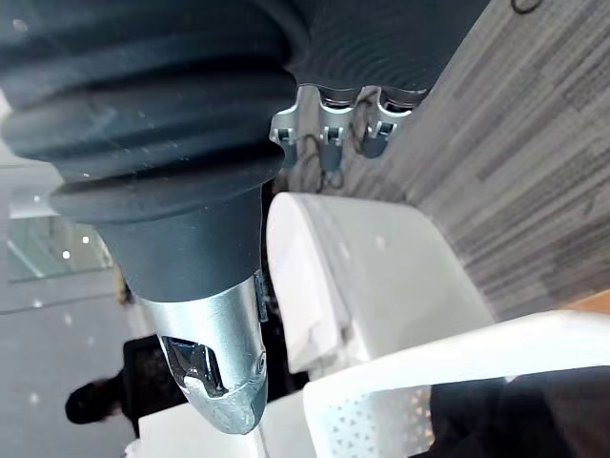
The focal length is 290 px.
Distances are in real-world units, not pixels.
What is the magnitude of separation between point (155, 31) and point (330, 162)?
157 mm

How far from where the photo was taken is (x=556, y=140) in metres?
0.517

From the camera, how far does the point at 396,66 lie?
7.9cm

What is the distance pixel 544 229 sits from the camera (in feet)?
1.818

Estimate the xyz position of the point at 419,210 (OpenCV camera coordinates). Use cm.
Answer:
(34.1, -8.1, 80.7)

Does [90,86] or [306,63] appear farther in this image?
[306,63]

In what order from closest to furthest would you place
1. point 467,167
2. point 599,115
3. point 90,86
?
point 90,86
point 599,115
point 467,167

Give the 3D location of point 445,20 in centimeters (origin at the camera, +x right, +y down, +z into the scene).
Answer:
(3.4, -5.0, 6.6)

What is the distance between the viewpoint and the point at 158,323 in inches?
2.54

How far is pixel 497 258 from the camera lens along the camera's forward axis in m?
0.637

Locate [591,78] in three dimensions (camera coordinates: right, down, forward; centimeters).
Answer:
(48.1, -26.3, 45.9)

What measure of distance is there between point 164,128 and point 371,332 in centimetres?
57.1

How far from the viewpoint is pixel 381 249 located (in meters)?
0.713

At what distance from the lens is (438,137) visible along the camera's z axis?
723 mm

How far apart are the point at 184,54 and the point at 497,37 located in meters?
0.778

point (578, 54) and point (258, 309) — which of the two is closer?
point (258, 309)

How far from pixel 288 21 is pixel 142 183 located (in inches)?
1.47

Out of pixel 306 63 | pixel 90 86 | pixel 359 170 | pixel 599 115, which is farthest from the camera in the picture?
pixel 359 170

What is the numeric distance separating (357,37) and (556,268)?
0.686 meters

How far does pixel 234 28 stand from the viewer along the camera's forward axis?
0.142 feet

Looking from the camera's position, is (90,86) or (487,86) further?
(487,86)

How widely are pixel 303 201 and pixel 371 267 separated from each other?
222 millimetres

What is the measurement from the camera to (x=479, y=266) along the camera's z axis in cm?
67.2
